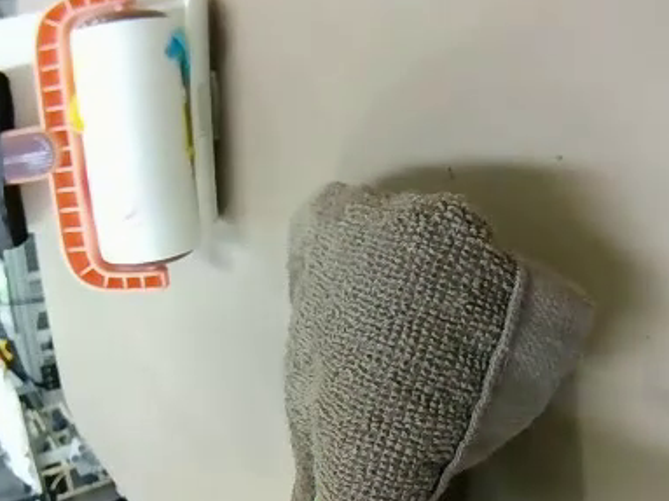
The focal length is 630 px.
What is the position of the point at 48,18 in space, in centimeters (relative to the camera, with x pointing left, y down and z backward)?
(12.5, -10.5, -25.1)

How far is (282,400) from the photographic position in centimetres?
28.9

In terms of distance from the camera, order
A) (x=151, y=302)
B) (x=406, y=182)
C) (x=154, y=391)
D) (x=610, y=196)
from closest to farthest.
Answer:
(x=610, y=196), (x=406, y=182), (x=151, y=302), (x=154, y=391)

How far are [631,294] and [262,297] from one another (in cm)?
17.7

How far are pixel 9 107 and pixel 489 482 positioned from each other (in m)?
0.26

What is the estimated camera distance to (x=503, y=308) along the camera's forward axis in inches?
4.59

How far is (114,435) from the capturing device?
56.9cm

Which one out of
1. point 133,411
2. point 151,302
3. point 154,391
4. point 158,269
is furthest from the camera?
point 133,411

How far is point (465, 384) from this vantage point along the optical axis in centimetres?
11.6

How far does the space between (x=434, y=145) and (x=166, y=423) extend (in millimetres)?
322

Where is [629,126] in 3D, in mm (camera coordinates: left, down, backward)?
(-68, -30, -136)

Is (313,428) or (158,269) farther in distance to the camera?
(158,269)

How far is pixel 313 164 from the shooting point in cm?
23.7

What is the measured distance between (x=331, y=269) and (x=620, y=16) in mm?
90

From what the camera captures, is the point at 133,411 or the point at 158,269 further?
the point at 133,411

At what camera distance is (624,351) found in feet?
0.48

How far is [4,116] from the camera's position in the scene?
26.6 cm

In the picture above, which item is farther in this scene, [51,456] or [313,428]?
[51,456]

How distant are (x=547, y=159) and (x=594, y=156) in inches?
0.55

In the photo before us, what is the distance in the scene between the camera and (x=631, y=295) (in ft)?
0.47

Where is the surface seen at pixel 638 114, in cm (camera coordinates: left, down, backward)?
(-6.9, -3.3, -13.4)

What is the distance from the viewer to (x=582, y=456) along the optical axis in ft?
0.53

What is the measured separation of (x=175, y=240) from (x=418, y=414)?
18.3 centimetres
